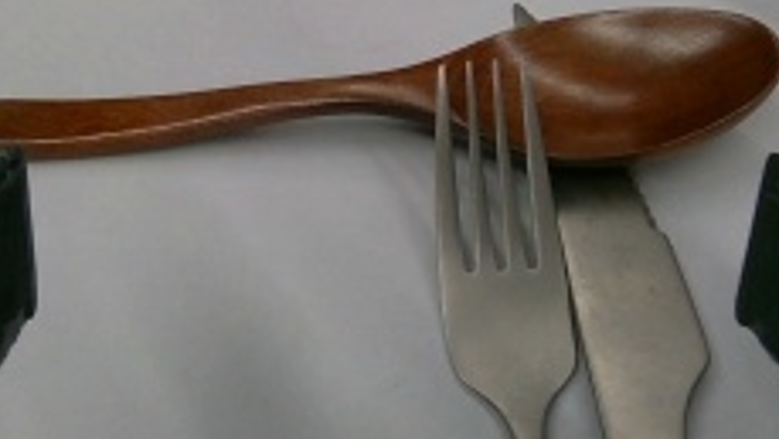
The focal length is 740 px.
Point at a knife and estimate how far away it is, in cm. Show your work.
Position in the image: (637, 321)
Endpoints: (583, 355), (699, 329)
Size in the image = √((699 - 583)² + (355 - 329)²) = 119 px
Physical size ≈ 2.1 cm
Distance from the camera = focal length × physical size / size in the image = 740 × 2.1 / 119 = 13.1 cm
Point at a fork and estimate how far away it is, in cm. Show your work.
Position in the image: (501, 277)
Endpoints: (444, 300), (565, 285)
Size in the image = √((565 - 444)² + (300 - 285)²) = 122 px
Physical size ≈ 2.3 cm
Distance from the camera = focal length × physical size / size in the image = 740 × 2.3 / 122 = 14.0 cm
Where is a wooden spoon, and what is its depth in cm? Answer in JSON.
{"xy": [648, 73], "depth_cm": 14.5}
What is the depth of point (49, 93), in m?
0.193
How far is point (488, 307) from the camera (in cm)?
13.8
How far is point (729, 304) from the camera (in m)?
0.133
